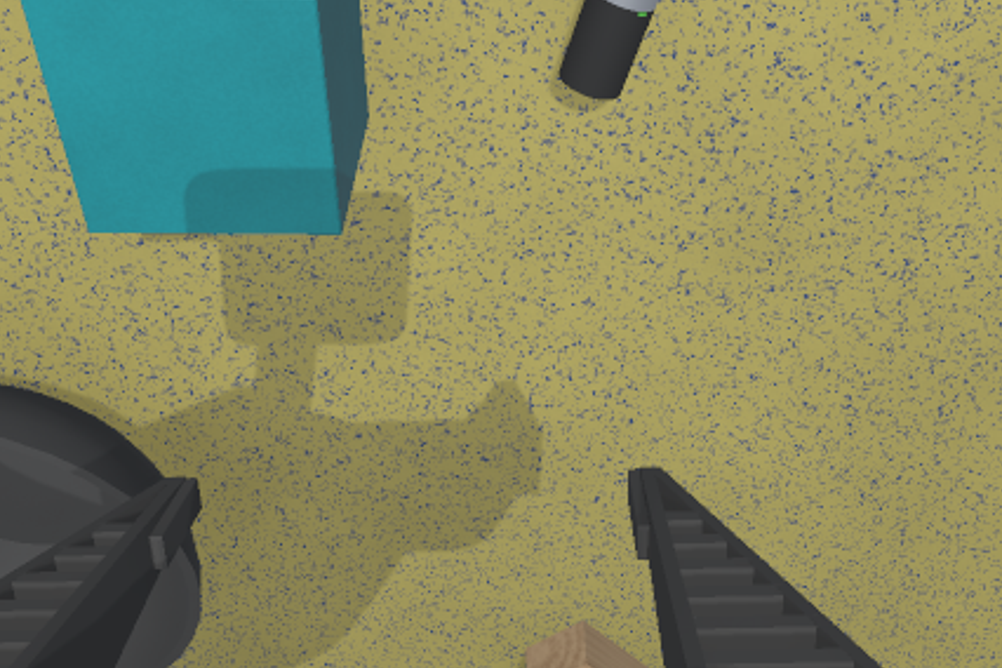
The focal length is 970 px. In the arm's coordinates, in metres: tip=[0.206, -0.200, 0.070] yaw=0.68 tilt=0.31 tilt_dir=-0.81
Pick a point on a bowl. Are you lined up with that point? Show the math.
Bowl: at (45, 504)
Where the gripper would land: (445, 144)
Gap right in the image ≈ -0.128 m
Gap up in the image ≈ -0.117 m
Image right, in the arm's axes = (cos(yaw), sin(yaw)) = (cos(0.68), sin(0.68)) = (0.778, 0.629)
Image up, in the arm's axes = (-sin(yaw), cos(yaw)) = (-0.629, 0.778)
Move = gap right · image right + gap up · image up = -0.128 · (0.778, 0.629) + (-0.117) · (-0.629, 0.778) = (-0.026, -0.172) m
Goal = tip + move = (0.206, -0.200) + (-0.026, -0.172) = (0.180, -0.372) m
Distance to move = √((-0.026)² + (-0.172)²) = 0.174 m
Lined up (within 0.02 m)? 0.174 ≥ 0.02, so no
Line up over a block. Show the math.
Block: at (205, 67)
Where the gripper would land: (445, 144)
Gap right in the image ≈ -0.034 m
Gap up in the image ≈ 0.043 m
Image right, in the arm's axes = (cos(yaw), sin(yaw)) = (cos(0.68), sin(0.68)) = (0.778, 0.629)
Image up, in the arm's axes = (-sin(yaw), cos(yaw)) = (-0.629, 0.778)
Move = gap right · image right + gap up · image up = -0.034 · (0.778, 0.629) + 0.043 · (-0.629, 0.778) = (-0.053, 0.012) m
Goal = tip + move = (0.206, -0.200) + (-0.053, 0.012) = (0.153, -0.188) m
Distance to move = √((-0.053)² + 0.012²) = 0.054 m
Lined up already (within 0.02 m)? 0.054 ≥ 0.02, so no
